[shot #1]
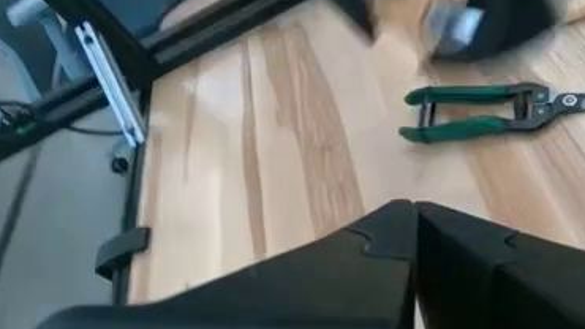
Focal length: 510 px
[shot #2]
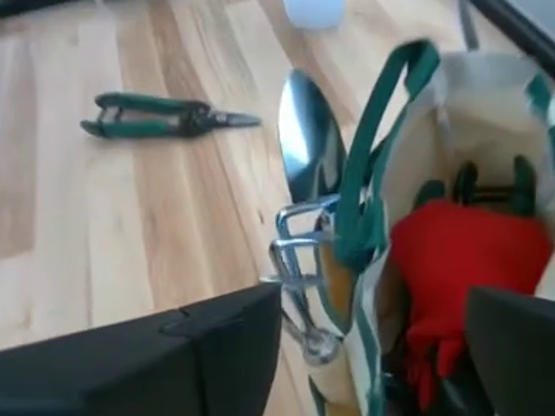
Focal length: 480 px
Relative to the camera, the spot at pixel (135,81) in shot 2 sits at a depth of 20.9 inches.
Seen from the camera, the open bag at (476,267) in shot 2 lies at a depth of 8.8 inches.
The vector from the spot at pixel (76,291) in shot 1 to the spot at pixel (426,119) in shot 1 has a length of 66.4 inches.
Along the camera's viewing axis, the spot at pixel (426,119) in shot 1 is 16.4 inches out.
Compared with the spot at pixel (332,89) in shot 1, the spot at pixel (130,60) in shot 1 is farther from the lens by 6.5 inches.
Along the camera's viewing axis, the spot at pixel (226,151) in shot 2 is 17.4 inches out.
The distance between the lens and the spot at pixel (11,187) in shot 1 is 96.0 inches.
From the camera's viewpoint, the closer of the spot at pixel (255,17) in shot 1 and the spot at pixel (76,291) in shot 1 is the spot at pixel (255,17) in shot 1.
